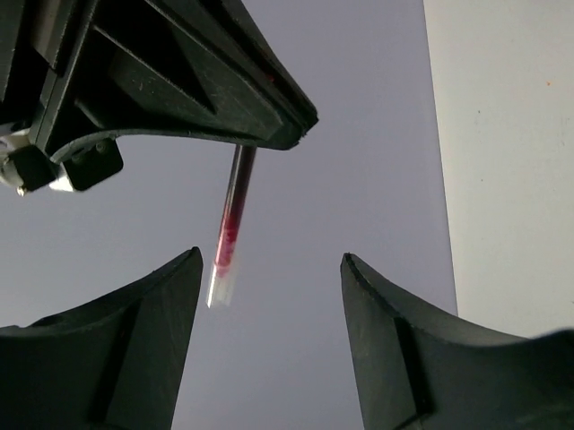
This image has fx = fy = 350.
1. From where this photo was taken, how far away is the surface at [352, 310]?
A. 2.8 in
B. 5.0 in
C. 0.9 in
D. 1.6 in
B
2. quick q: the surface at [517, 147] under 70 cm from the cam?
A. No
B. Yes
B
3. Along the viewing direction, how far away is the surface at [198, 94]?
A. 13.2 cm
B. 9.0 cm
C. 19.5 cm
A
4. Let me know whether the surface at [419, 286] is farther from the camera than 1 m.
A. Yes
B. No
B
